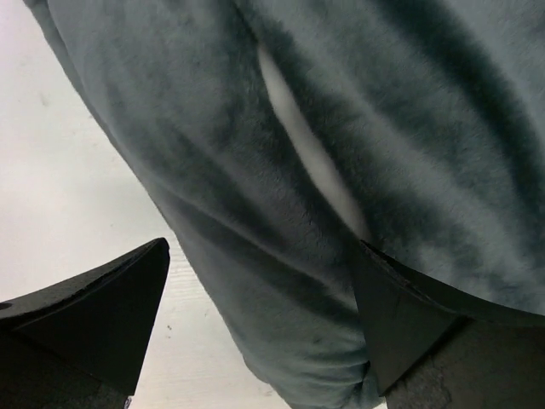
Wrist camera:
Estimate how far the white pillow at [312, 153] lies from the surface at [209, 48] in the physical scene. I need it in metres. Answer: 0.064 metres
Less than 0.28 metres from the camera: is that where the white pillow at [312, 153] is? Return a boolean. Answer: true
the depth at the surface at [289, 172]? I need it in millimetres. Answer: 153 millimetres
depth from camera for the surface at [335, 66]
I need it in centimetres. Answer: 14.0 centimetres
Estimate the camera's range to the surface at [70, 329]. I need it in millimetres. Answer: 78 millimetres
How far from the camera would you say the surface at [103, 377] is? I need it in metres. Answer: 0.094 metres
